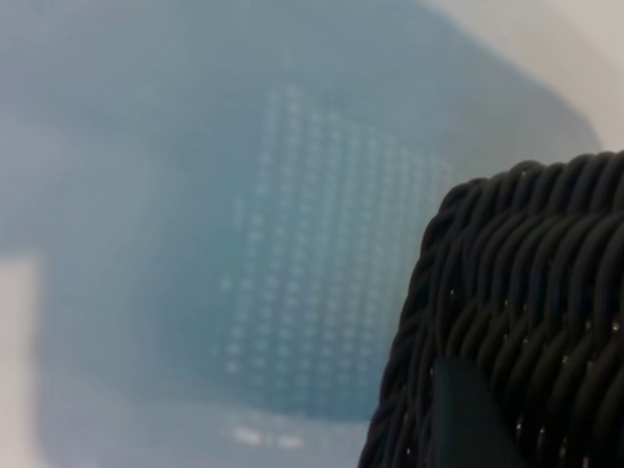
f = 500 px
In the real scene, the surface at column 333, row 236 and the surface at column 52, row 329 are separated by 12.2 cm, point to point.
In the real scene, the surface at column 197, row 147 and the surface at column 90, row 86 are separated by 4.4 cm, point to point.
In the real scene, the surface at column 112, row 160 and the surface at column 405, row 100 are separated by 14.5 cm, point to point.
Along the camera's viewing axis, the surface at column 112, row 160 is 18.7 cm out.
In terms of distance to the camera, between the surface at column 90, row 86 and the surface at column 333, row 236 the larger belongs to the surface at column 333, row 236.
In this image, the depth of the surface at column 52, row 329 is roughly 17.8 cm.
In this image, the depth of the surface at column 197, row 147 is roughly 20.4 cm.
